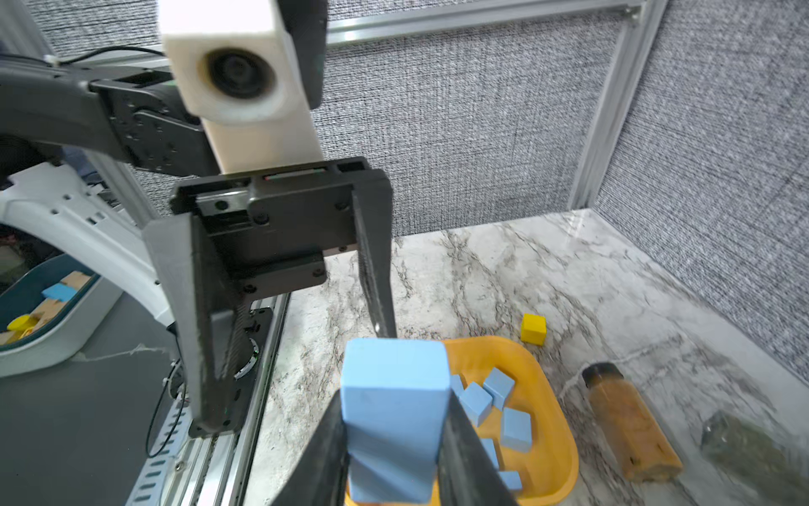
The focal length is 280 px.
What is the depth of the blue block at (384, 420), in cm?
7.5
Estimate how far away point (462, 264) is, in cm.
60.9
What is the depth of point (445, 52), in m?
0.565
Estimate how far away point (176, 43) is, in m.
0.080
